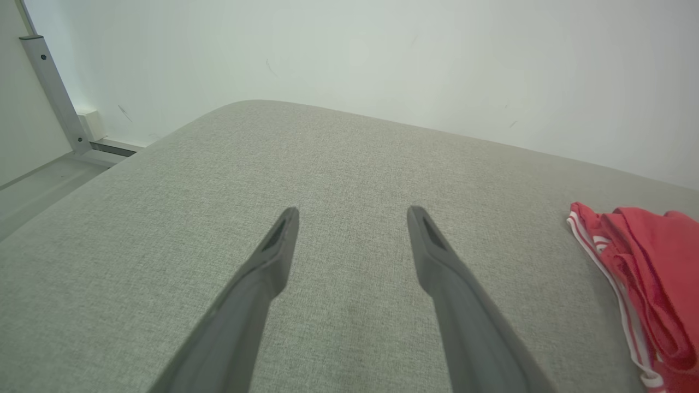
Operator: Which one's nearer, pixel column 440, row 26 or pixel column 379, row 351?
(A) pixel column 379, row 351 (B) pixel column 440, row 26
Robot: A
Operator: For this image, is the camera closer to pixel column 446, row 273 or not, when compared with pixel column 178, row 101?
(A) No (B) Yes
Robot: B
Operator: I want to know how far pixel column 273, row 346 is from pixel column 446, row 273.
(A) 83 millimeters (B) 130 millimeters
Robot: B
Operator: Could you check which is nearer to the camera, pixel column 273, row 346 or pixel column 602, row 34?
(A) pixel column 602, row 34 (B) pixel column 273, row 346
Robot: B
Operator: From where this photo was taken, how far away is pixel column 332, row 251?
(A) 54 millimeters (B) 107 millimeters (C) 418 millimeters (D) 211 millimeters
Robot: D
